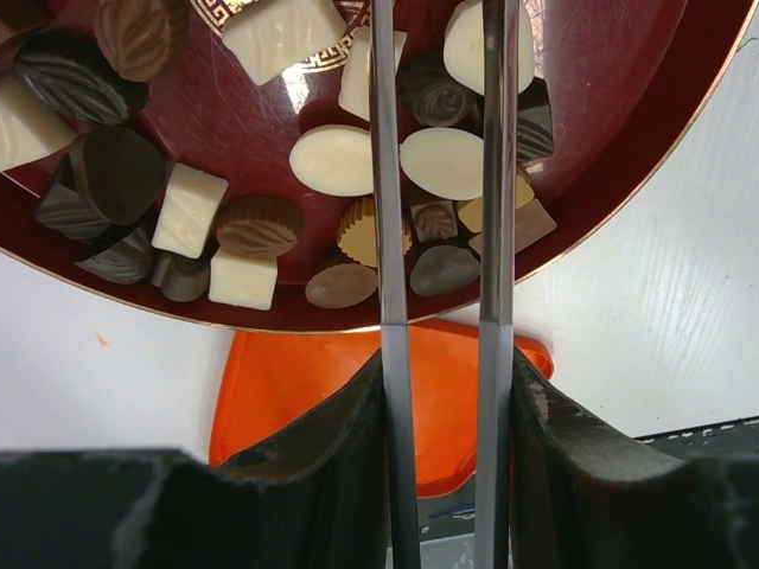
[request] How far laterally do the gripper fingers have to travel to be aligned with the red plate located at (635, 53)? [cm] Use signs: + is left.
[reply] -7.1
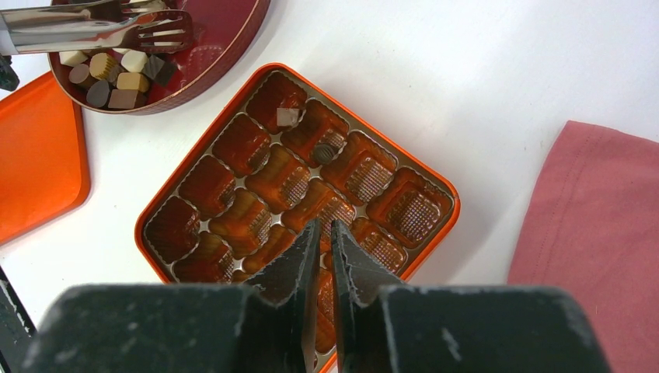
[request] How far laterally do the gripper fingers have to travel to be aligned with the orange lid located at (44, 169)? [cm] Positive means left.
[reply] 32.7
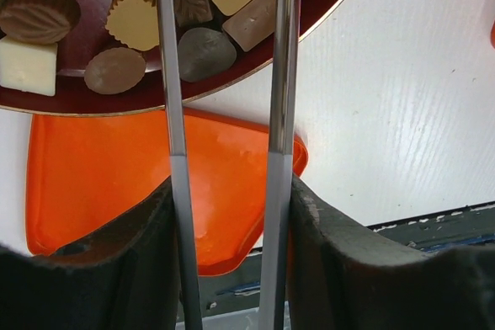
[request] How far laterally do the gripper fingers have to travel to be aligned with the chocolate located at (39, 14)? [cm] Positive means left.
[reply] 9.0
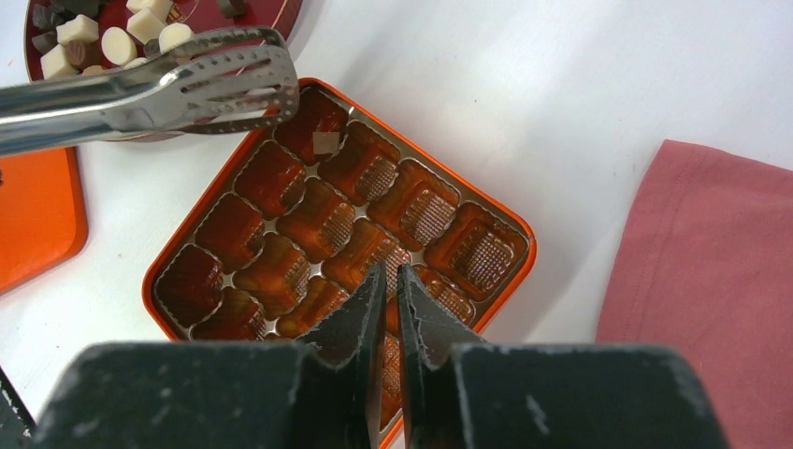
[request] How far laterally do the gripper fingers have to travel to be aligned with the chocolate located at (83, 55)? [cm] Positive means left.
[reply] 28.8
